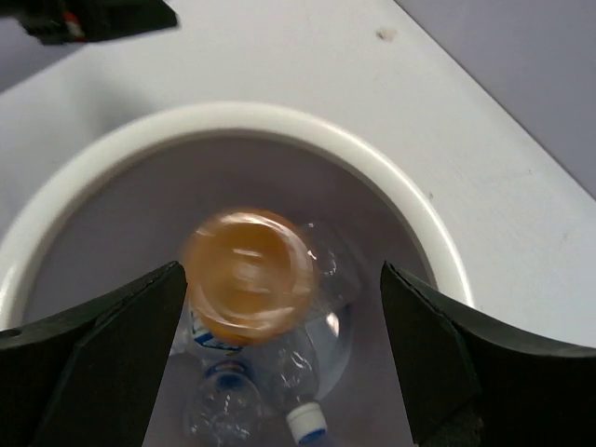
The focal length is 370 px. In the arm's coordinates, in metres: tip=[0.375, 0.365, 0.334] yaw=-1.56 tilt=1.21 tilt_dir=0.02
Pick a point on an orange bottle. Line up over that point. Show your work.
Orange bottle: at (247, 261)
Spot straight below the gripper: (299, 324)
Gap right in the picture ≈ -0.024 m
Gap up in the picture ≈ 0.015 m
Picture right, in the arm's axes = (cos(yaw), sin(yaw)) = (cos(-1.56), sin(-1.56)) = (0.011, -1.000)
Picture up, in the arm's axes = (-sin(yaw), cos(yaw)) = (1.000, 0.011)
Move = gap right × picture right + gap up × picture up = -0.024 × (0.011, -1.000) + 0.015 × (1.000, 0.011) = (0.015, 0.024) m
Goal = tip + move = (0.375, 0.365) + (0.015, 0.024) = (0.390, 0.389) m
Length of the move = √(0.015² + 0.024²) = 0.028 m
Already lined up (within 0.02 m)? 0.028 ≥ 0.02, so no
